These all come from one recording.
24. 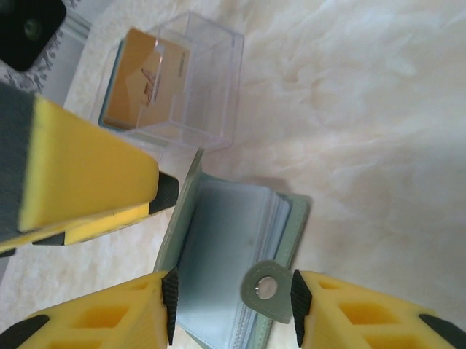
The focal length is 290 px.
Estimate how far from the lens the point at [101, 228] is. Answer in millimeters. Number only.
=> 143
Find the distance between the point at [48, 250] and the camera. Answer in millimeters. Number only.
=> 406
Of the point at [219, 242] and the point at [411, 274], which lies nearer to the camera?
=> point at [411, 274]
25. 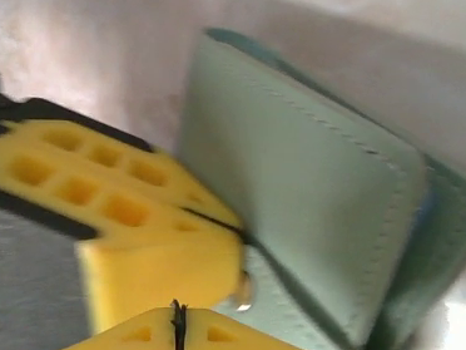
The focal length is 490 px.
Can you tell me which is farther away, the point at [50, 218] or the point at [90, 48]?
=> point at [90, 48]
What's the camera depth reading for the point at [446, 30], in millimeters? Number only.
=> 92
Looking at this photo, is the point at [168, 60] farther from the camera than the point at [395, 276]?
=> yes
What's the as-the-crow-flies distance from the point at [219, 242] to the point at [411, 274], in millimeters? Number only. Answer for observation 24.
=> 92
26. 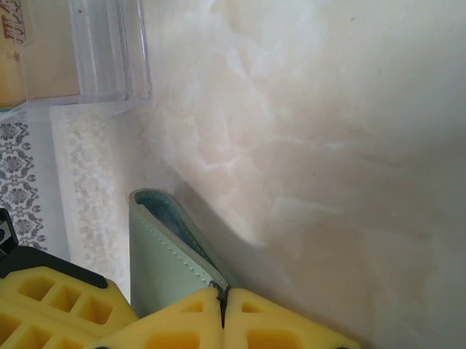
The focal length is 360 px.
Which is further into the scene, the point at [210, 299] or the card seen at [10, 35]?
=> card seen at [10, 35]
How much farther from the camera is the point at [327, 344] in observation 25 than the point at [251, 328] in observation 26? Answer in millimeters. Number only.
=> 36
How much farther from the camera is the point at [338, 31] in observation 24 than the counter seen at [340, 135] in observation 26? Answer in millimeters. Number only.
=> 117
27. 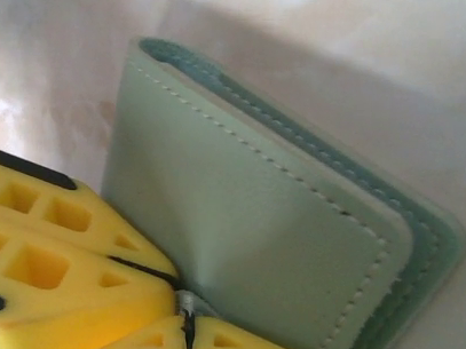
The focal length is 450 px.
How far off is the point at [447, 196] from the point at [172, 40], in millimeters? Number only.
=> 72
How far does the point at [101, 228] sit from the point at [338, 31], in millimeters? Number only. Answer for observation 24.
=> 183
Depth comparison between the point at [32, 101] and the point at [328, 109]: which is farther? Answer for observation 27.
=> point at [32, 101]
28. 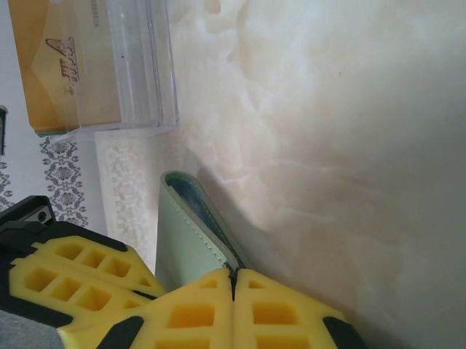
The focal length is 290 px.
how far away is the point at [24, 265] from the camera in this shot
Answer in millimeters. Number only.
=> 115
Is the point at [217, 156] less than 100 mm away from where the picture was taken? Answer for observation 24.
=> no
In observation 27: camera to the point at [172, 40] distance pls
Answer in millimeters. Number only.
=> 112
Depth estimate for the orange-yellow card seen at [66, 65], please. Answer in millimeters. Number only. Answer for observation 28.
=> 168
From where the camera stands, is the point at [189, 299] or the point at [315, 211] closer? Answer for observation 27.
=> point at [315, 211]
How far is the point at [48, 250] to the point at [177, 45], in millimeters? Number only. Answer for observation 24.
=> 346
